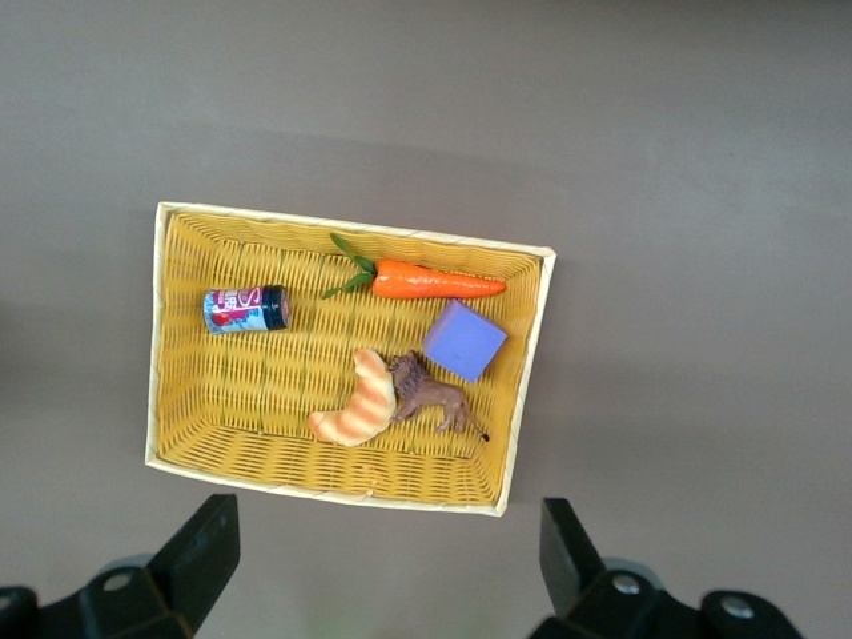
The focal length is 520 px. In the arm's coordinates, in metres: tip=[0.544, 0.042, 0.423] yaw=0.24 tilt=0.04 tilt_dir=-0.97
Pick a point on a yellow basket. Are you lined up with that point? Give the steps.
Yellow basket: at (157, 346)
Going straight down, the gripper lands at: (410, 316)
Gap right in the picture ≈ -0.256 m
Gap up in the picture ≈ -0.019 m
Picture right, in the arm's axes = (cos(yaw), sin(yaw)) = (cos(0.24), sin(0.24)) = (0.971, 0.238)
Picture up, in the arm's axes = (-sin(yaw), cos(yaw)) = (-0.238, 0.971)
Move = gap right × picture right + gap up × picture up = -0.256 × (0.971, 0.238) + (-0.019) × (-0.238, 0.971) = (-0.244, -0.079) m
New position = tip + move = (0.544, 0.042) + (-0.244, -0.079) = (0.300, -0.037) m
Length of the move = √((-0.244)² + (-0.079)²) = 0.256 m
Lined up (within 0.02 m)? 0.256 ≥ 0.02, so no
